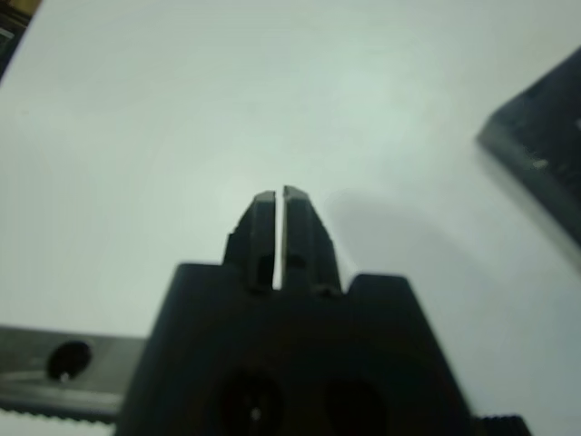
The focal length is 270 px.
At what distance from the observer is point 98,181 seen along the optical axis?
0.235 m

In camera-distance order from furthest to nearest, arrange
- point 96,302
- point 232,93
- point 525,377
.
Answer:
point 96,302 > point 232,93 > point 525,377

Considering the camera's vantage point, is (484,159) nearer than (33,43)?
Yes

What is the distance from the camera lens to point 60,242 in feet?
0.851

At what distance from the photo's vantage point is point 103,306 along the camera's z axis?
0.755 ft

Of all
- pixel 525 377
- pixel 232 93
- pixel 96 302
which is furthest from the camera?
pixel 96 302

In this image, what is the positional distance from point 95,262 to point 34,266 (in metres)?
0.108

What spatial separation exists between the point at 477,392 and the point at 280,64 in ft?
0.651

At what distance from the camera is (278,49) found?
163mm

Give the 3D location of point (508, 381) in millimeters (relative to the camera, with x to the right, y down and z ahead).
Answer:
(101, 70, 113)

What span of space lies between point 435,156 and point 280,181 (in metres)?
0.081

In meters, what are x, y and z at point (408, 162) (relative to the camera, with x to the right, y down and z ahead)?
(0.065, -0.029, 0.132)

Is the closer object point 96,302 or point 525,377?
point 525,377

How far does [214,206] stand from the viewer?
182mm

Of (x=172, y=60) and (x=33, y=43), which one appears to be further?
(x=33, y=43)

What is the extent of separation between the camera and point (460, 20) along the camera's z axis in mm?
124

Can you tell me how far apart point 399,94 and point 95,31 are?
0.277 metres

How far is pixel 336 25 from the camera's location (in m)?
0.149

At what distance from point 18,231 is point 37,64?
0.618 feet

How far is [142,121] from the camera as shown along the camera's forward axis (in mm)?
212

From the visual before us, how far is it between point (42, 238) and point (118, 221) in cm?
12.4

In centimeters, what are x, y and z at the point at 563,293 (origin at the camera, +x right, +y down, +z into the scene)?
(11.8, 3.1, 10.6)

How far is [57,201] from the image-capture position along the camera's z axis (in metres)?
0.263
